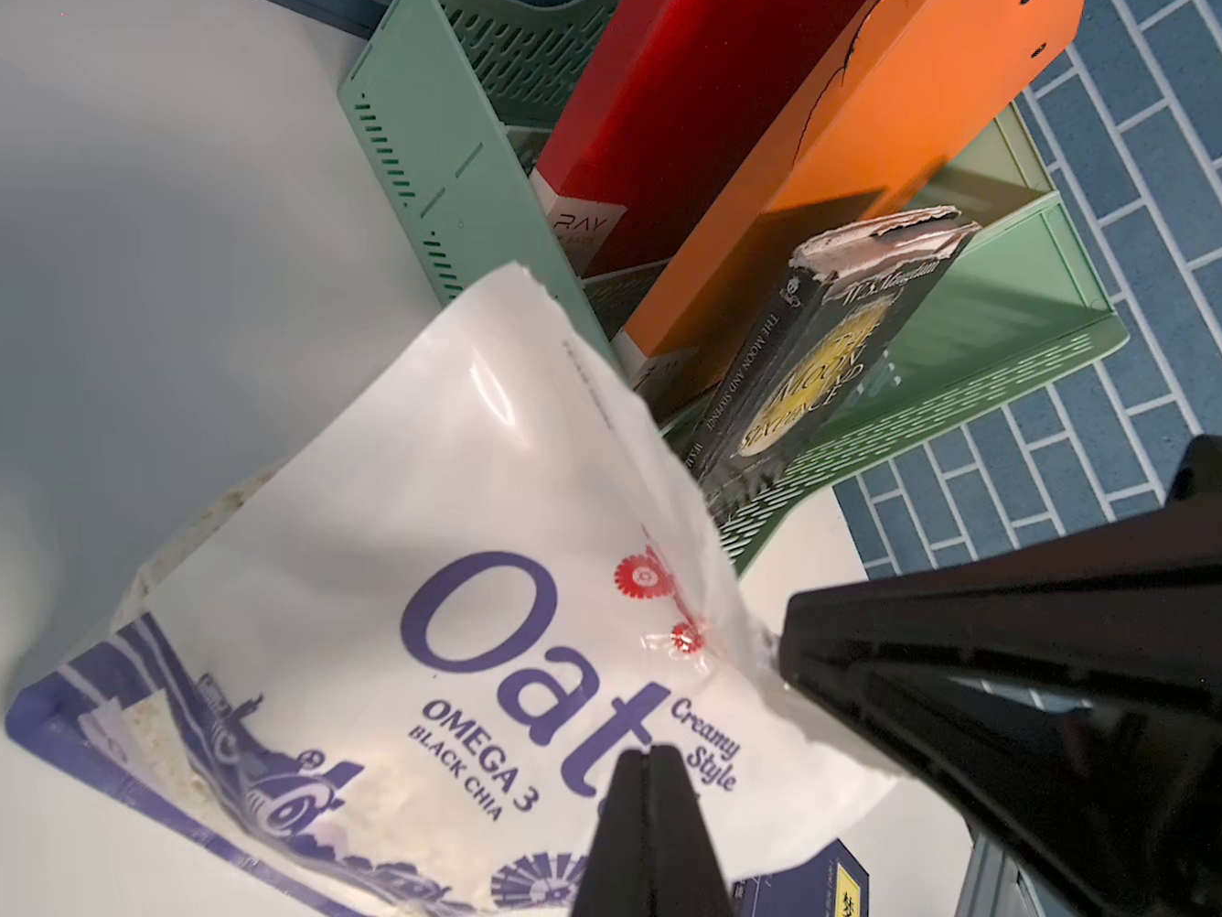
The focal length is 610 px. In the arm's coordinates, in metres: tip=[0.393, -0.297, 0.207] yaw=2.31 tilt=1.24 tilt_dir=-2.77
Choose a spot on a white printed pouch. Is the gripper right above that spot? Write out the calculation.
White printed pouch: at (458, 720)
Where the gripper would land: (424, 789)
Error right in the image ≈ -0.005 m, after correcting for the viewing angle (in raw pixels, the point is right of the landing spot)
Error up in the image ≈ 0.010 m
Image right, in the arm's axes = (cos(yaw), sin(yaw)) = (cos(2.31), sin(2.31)) = (-0.674, 0.739)
Image up, in the arm's axes = (-sin(yaw), cos(yaw)) = (-0.739, -0.674)
Move = error right × image right + error up × image up = -0.005 × (-0.674, 0.739) + 0.010 × (-0.739, -0.674) = (-0.004, -0.010) m
New position = tip + move = (0.393, -0.297) + (-0.004, -0.010) = (0.389, -0.307) m
Distance to move = √((-0.004)² + (-0.010)²) = 0.011 m
Lined up (within 0.02 m)? 0.011 < 0.02, so yes
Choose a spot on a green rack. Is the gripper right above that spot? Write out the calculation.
Green rack: at (1012, 316)
Where the gripper would land: (424, 789)
Error right in the image ≈ 0.323 m
Error up in the image ≈ 0.277 m
Image right, in the arm's axes = (cos(yaw), sin(yaw)) = (cos(2.31), sin(2.31)) = (-0.674, 0.739)
Image up, in the arm's axes = (-sin(yaw), cos(yaw)) = (-0.739, -0.674)
Move = error right × image right + error up × image up = 0.323 × (-0.674, 0.739) + 0.277 × (-0.739, -0.674) = (-0.422, 0.052) m
New position = tip + move = (0.393, -0.297) + (-0.422, 0.052) = (-0.029, -0.245) m
Distance to move = √((-0.422)² + 0.052²) = 0.425 m
Lined up (within 0.02 m)? 0.425 ≥ 0.02, so no
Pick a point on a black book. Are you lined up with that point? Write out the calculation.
Black book: at (861, 274)
Where the gripper would land: (424, 789)
Error right in the image ≈ 0.104 m
Error up in the image ≈ 0.166 m
Image right, in the arm's axes = (cos(yaw), sin(yaw)) = (cos(2.31), sin(2.31)) = (-0.674, 0.739)
Image up, in the arm's axes = (-sin(yaw), cos(yaw)) = (-0.739, -0.674)
Move = error right × image right + error up × image up = 0.104 × (-0.674, 0.739) + 0.166 × (-0.739, -0.674) = (-0.193, -0.035) m
New position = tip + move = (0.393, -0.297) + (-0.193, -0.035) = (0.200, -0.332) m
Distance to move = √((-0.193)² + (-0.035)²) = 0.196 m
Lined up (within 0.02 m)? 0.196 ≥ 0.02, so no
